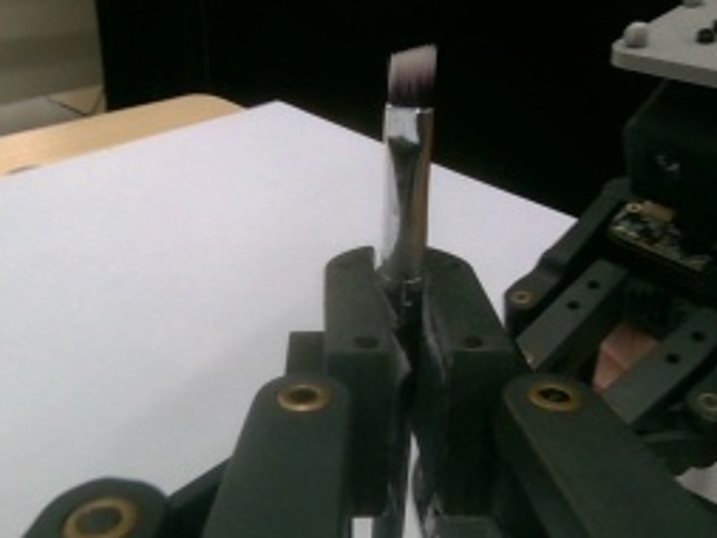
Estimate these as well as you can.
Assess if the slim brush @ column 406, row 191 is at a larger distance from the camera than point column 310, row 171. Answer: No
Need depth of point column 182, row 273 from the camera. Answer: ~34.3cm
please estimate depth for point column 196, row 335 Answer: ~30.2cm
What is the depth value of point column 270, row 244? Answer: ~38.4cm
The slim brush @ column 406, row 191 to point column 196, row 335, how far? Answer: ~23.5cm
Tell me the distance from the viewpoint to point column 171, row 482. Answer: ~23.1cm
